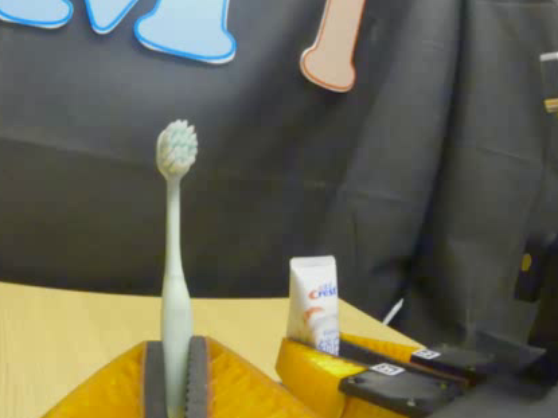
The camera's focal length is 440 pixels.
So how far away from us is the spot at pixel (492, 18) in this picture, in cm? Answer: The camera is 88 cm from the spot at pixel (492, 18).
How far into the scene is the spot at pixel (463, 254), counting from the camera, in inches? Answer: That's 35 in.
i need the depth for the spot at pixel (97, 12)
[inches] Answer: I'd estimate 21 in.
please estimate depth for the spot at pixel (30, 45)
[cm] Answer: Estimated at 50 cm.
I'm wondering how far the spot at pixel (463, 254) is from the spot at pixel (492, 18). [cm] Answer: It's about 63 cm.
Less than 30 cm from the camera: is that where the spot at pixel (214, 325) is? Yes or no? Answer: no
